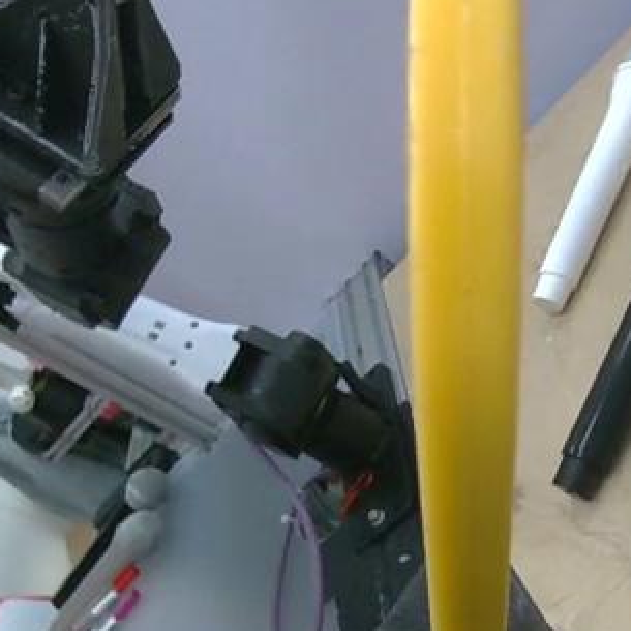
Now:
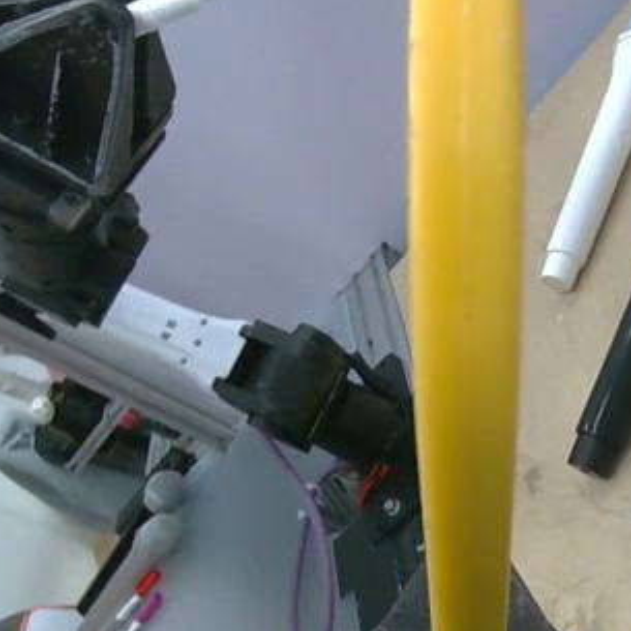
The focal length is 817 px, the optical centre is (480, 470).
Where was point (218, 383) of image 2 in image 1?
[211, 387]
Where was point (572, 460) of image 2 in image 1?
[556, 480]
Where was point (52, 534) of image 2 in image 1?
[25, 523]
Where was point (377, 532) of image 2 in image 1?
[360, 541]
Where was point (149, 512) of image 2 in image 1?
[131, 508]
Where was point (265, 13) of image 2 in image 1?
[271, 22]
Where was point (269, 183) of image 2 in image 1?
[266, 188]
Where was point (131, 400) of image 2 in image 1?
[112, 393]
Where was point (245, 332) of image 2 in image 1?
[239, 336]
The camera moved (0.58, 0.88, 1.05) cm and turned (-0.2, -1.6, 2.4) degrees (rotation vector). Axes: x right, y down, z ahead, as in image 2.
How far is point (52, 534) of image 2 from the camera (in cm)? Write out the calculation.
Same point in image 1: (25, 523)
Lens distortion: small
Corrected for the turn = (25, 523) rotated by (0.2, 1.6, -2.4) degrees = (57, 538)
Parallax in x = 57 − 52 = 5 px, too small to triangulate
Depth ≈ 276.8 cm
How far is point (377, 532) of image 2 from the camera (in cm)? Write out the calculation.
Same point in image 1: (360, 541)
Lens distortion: small
Corrected for the turn = (360, 541) rotated by (0.2, 1.6, -2.4) degrees = (386, 542)
Parallax in y = 542 − 532 = 10 px
Pixels from centre = 542 − 470 = 72 px
Depth = (focal length × move down − pixels from centre × move ahead) ÷ parallax = (817 × 0.88 − 72 × 1.05) ÷ 10 = (718.96 − 75.6) ÷ 10 = 643.36 ÷ 10 = 64.3 cm
